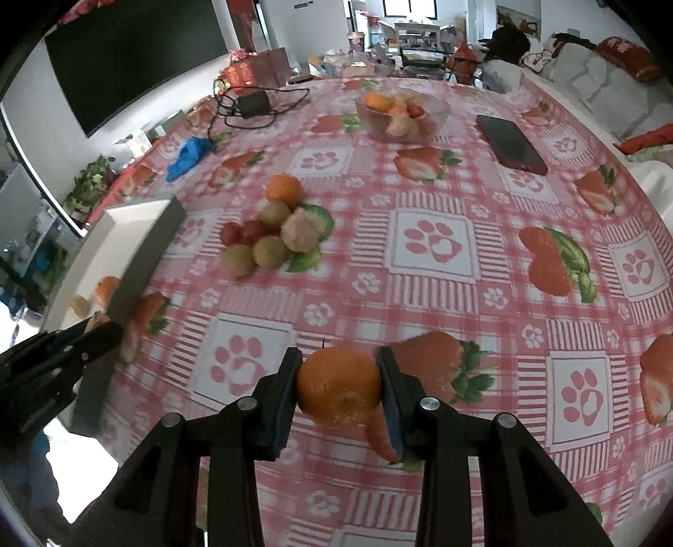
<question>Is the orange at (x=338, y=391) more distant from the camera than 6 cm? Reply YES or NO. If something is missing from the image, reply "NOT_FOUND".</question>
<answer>YES</answer>
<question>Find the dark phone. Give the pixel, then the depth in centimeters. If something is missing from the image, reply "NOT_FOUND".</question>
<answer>(x=510, y=145), 25.8 cm</answer>
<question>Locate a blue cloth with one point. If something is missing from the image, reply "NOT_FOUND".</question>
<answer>(x=187, y=153)</answer>
